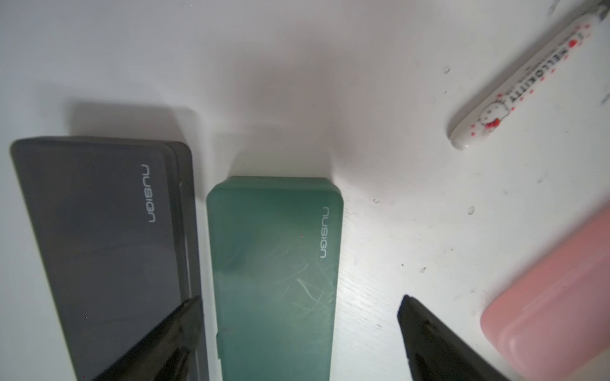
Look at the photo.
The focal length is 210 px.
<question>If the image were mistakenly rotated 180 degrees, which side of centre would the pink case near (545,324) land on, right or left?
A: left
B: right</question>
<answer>A</answer>
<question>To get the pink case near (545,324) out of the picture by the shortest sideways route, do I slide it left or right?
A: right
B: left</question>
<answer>A</answer>
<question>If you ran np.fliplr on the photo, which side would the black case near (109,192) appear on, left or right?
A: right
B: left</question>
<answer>A</answer>
